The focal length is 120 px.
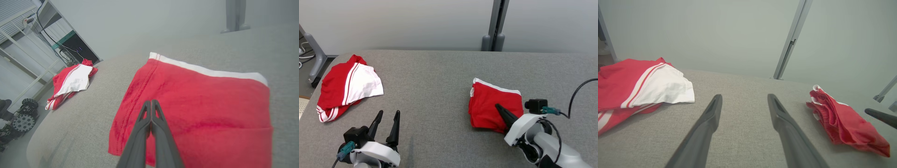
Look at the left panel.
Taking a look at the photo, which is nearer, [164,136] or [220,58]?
[164,136]

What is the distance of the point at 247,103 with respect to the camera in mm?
117

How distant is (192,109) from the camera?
13.7cm

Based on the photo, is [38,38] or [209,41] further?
[38,38]

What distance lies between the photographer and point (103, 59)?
3.328 ft

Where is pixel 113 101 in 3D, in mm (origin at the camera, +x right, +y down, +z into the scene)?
(-84, 17, 268)

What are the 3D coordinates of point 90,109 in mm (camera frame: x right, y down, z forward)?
(-150, 42, 292)

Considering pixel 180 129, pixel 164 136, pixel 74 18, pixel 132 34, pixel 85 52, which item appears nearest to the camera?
pixel 164 136

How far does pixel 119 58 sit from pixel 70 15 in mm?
632

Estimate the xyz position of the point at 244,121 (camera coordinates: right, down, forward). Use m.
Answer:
(0.094, 0.027, 0.111)

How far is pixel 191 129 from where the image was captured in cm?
12.8

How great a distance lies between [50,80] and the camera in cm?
231.9

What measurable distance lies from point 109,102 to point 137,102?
0.150m

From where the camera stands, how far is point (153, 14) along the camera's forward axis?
56.1 cm

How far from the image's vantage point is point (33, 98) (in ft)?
7.040

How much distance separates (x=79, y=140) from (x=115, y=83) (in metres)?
0.160

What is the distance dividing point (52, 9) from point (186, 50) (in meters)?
1.199

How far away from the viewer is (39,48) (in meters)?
2.154

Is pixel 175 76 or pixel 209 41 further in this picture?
pixel 209 41

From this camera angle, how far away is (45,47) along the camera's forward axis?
7.264 feet

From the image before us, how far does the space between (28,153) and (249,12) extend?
0.914m

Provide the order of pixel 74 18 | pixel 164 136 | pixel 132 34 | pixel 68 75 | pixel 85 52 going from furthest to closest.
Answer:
pixel 85 52, pixel 74 18, pixel 132 34, pixel 68 75, pixel 164 136

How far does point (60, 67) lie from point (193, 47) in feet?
9.839
